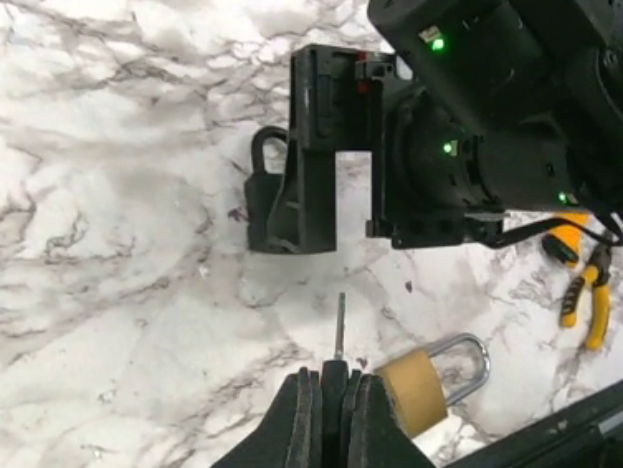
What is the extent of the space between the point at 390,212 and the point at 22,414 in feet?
0.69

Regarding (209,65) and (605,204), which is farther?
(209,65)

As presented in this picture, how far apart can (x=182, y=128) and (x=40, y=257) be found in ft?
0.41

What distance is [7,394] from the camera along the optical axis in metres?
0.33

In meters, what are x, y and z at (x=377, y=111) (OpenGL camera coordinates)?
(0.033, 0.060, -0.327)

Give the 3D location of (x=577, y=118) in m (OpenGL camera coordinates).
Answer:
(0.097, 0.042, -0.234)

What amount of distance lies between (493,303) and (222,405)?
272 millimetres

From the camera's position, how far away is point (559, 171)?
0.806 ft

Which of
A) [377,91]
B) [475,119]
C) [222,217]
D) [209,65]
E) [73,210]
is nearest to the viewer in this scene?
[475,119]

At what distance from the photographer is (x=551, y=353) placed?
1.897 feet

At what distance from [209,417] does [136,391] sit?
0.05 meters

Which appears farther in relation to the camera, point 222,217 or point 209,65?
point 209,65

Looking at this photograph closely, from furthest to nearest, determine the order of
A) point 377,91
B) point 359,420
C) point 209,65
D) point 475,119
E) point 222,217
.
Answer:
point 209,65 → point 222,217 → point 377,91 → point 475,119 → point 359,420

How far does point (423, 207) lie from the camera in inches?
13.21

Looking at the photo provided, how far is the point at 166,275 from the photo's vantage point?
1.297ft

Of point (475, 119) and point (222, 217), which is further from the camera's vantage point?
point (222, 217)

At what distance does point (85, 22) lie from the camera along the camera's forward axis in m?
0.42

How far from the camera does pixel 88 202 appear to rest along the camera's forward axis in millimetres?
383

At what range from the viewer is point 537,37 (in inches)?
8.60

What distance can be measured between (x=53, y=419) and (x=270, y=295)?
152 millimetres

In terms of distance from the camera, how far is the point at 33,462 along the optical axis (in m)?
0.33

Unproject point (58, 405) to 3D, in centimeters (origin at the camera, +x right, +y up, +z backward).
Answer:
(-13.2, -9.0, -34.1)

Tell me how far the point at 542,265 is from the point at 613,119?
41.3cm
